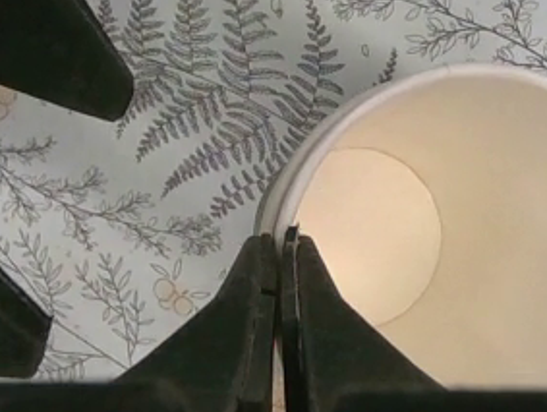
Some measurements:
Query: Please report the distance between the lens and point <10, 294>.
Result: 12.5 centimetres
Query: Is point <408, 142> less than 9.6 centimetres from the camera?
Result: no
Query: I'm trying to tell which is farther from the camera, point <379, 184> or point <167, 57>.
Result: point <167, 57>
Query: Depth of point <10, 238> minus depth of point <528, 273>?
Result: 13.7 centimetres
Query: How far apart are point <167, 57> and point <10, 238> in real space, point to point?
Result: 10.2 centimetres
Query: Q: distance between point <404, 287> and point <408, 142>?
Result: 4.0 centimetres
Query: Where along the depth axis is point <404, 287>, counting from the camera?
Result: 21.2 centimetres
